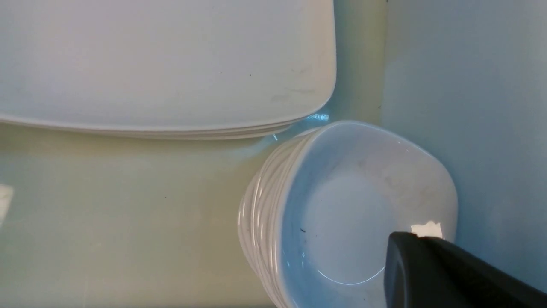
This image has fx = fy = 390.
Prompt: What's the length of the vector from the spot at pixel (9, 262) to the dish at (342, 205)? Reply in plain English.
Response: Going straight from the spot at pixel (9, 262) to the dish at (342, 205) covers 206 mm.

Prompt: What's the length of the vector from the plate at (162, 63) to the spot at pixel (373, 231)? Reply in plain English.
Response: Going straight from the plate at (162, 63) to the spot at pixel (373, 231) covers 175 mm.

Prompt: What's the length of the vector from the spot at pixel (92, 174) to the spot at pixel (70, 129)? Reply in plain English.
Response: Going straight from the spot at pixel (92, 174) to the spot at pixel (70, 129) covers 44 mm.

